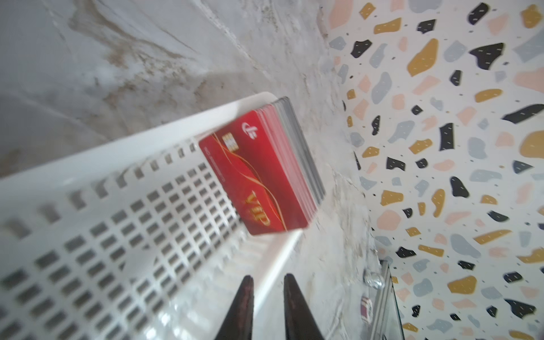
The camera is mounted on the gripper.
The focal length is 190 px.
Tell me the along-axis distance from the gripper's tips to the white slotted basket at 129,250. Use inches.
0.5
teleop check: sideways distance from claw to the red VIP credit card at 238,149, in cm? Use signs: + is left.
2.0
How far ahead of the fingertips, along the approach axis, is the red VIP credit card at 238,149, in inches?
2.4
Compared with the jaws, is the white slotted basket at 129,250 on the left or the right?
left
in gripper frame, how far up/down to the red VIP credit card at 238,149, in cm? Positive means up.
4.5
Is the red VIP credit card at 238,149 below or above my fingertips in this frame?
above
